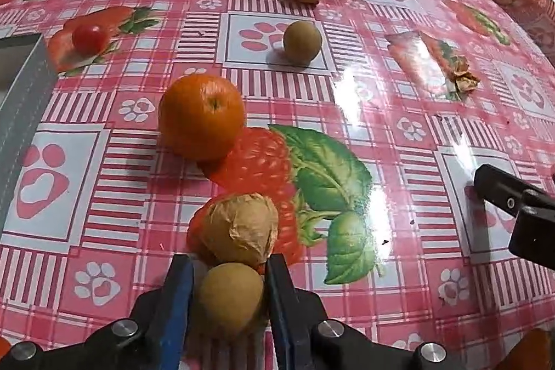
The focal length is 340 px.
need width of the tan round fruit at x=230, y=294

0.8 in wide.

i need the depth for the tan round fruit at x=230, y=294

Maybe 4.0 in.

